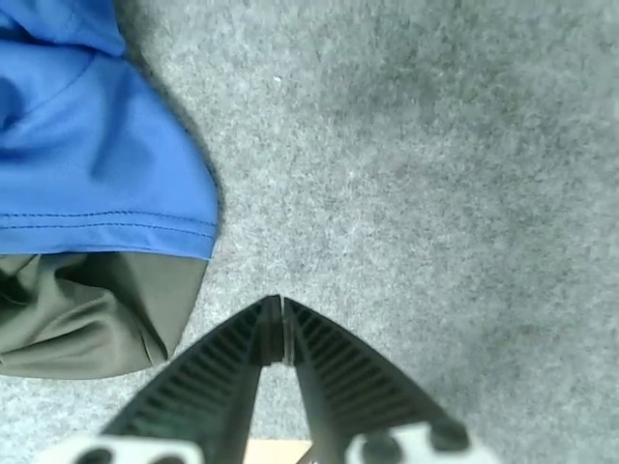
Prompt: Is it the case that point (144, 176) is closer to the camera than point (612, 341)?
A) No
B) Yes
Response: B) Yes

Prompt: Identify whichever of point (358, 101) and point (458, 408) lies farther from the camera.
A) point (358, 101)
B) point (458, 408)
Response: B) point (458, 408)

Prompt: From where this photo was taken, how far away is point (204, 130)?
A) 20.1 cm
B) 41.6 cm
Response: A) 20.1 cm

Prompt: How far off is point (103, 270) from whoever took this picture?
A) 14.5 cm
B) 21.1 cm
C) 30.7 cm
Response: B) 21.1 cm

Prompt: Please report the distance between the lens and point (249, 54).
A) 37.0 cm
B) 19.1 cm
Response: B) 19.1 cm

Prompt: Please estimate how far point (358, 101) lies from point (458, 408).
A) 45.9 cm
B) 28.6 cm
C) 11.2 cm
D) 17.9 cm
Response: D) 17.9 cm

